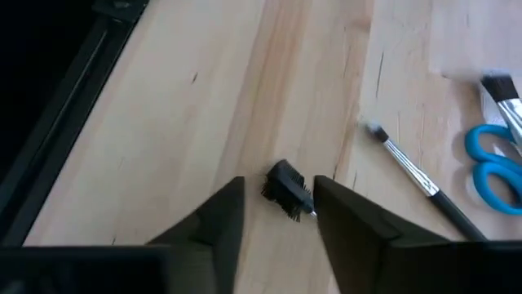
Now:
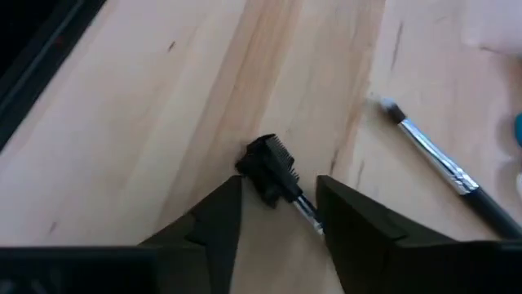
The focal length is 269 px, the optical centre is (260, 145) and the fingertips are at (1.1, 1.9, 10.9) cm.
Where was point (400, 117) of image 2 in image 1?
[384, 137]
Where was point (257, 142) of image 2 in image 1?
[274, 168]
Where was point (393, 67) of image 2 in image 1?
[377, 93]
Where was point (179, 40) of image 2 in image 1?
[200, 71]
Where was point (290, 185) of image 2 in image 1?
[307, 201]
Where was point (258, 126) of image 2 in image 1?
[275, 148]
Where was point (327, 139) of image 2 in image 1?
[329, 156]
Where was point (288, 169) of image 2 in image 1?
[301, 188]
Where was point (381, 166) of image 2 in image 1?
[370, 176]
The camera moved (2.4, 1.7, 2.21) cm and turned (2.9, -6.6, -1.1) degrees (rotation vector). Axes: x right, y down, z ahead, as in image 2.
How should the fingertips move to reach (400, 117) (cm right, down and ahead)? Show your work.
Same point in image 1: (384, 137)
Lens distortion: small
Corrected for the turn = (384, 137) rotated by (-2.9, 6.6, 1.1) degrees = (424, 153)
Shift in y = 153 - 117 = 36 px
Pixels from centre = 153 - 145 = 8 px
Depth = (focal length × move down - pixels from centre × move ahead) / shift = (269 × 1.7 - 8 × 2.21) / 36 = (457.3 - 17.68) / 36 = 439.62 / 36 = 12.2 cm
Right of the camera = (x - centre x) × depth / focal length = (400 - 260) × 12.2 / 269 = 6.3 cm
Down from the camera = (y - centre y) × depth / focal length = (117 - 145) × 12.2 / 269 = -1.3 cm
From the fingertips = (right, down, depth) - fingertips = (6.3, -1.3, 12.2) - (1.1, 1.9, 10.9) = (5.2, -3.2, 1.3) cm
Is that point where the fingertips would close? no
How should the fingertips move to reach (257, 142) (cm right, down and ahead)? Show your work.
Same point in image 1: (274, 168)
Lens distortion: small
Corrected for the turn = (274, 168) rotated by (-2.9, 6.6, 1.1) degrees = (305, 183)
Shift in x = 305 - 257 = 48 px
Pixels from centre = 305 - 260 = 45 px
Depth = (focal length × move right - pixels from centre × move ahead) / shift = (269 × 2.4 - 45 × 2.21) / 48 = (645.6 - 99.45) / 48 = 546.15 / 48 = 11.4 cm
Right of the camera = (x - centre x) × depth / focal length = (257 - 260) × 11.4 / 269 = -0.1 cm
Down from the camera = (y - centre y) × depth / focal length = (142 - 145) × 11.4 / 269 = -0.1 cm
From the fingertips = (right, down, depth) - fingertips = (-0.1, -0.1, 11.4) - (1.1, 1.9, 10.9) = (-1.2, -2.0, 0.5) cm
Is that point where the fingertips would close? maybe
